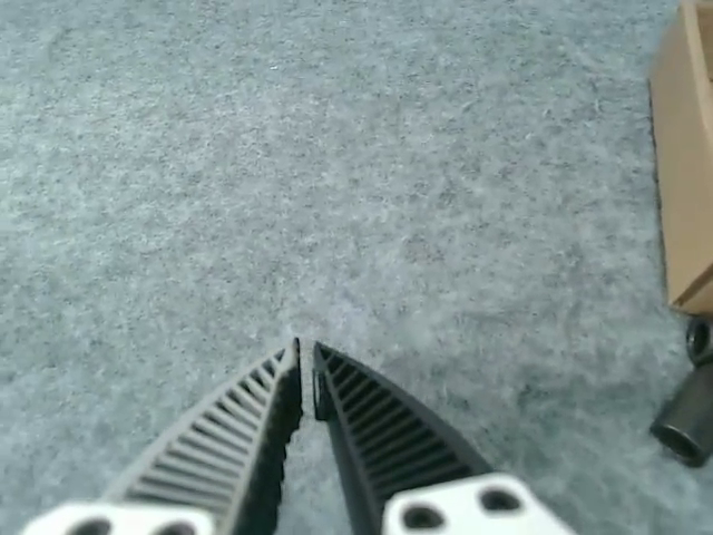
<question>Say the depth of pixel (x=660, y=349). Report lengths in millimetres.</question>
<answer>~176 millimetres</answer>
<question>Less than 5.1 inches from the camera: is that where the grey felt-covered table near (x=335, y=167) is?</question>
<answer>No</answer>
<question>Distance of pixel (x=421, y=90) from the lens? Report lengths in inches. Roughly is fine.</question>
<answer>~9 inches</answer>
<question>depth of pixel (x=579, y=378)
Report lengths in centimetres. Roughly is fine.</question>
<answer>~17 centimetres</answer>
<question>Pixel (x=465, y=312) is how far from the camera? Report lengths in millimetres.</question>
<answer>~188 millimetres</answer>
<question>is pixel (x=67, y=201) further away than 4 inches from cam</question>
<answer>Yes</answer>
